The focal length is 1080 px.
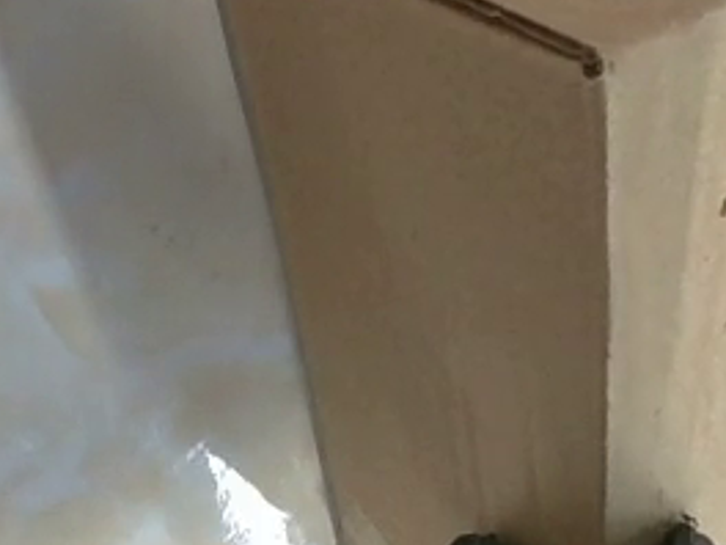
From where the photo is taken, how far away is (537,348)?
0.357 ft

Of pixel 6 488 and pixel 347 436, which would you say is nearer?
pixel 6 488

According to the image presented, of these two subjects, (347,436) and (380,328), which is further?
(347,436)

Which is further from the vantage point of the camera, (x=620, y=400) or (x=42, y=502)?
(x=42, y=502)

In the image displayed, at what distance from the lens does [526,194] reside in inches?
3.89

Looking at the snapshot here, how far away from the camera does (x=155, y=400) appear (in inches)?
5.85

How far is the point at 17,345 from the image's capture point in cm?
13.3

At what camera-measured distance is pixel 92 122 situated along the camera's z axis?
5.05 inches

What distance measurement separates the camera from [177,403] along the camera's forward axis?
0.495 ft

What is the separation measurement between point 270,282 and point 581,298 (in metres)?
0.062

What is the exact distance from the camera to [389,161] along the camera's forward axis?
0.377 ft

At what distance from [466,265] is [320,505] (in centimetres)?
7.9

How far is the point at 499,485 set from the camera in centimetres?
12.9

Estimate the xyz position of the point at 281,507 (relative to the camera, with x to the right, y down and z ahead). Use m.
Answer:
(-0.013, 0.037, 0.173)

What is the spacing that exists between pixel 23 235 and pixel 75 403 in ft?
0.078

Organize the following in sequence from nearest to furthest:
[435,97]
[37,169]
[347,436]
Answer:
[435,97]
[37,169]
[347,436]

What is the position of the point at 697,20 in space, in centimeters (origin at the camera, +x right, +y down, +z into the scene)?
(2.7, -2.1, 8.8)

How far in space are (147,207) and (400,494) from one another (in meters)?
0.052

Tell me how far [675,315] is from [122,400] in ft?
0.244

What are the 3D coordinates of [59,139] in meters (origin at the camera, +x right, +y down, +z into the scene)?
(-0.032, -0.014, 0.126)

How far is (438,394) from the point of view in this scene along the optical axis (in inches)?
5.14

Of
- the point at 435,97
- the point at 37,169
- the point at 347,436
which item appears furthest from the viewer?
the point at 347,436
